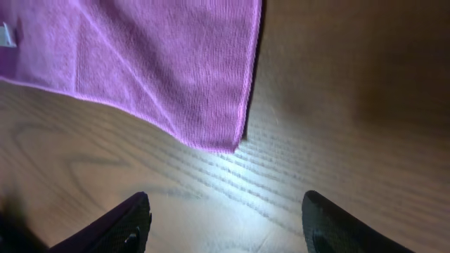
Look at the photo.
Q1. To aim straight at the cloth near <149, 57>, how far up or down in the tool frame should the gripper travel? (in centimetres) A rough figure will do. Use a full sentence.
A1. Viewed through the wrist-mounted camera, the cloth near <149, 57> is displaced vertically from the gripper's boresight by 5 cm up.

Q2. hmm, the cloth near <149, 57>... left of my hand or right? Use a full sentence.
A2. The cloth near <149, 57> is positioned to the gripper's left.

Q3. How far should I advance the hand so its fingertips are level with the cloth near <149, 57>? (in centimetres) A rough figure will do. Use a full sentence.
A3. To be level with the cloth near <149, 57>, the gripper must still advance 10 cm.

